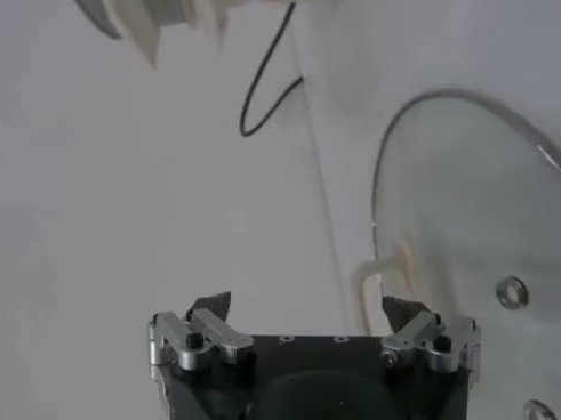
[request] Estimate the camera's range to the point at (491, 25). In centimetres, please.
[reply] 16.9 cm, roughly.
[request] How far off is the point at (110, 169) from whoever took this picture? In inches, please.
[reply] It's 23.9 in away.
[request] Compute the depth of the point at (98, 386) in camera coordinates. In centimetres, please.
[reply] The point at (98, 386) sits about 59.3 cm away.
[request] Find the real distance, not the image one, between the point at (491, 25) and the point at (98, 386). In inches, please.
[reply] Around 26.7 in, point to point.
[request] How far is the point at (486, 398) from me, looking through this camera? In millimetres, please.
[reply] It's 231 mm away.
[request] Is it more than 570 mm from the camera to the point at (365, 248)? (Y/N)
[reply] N
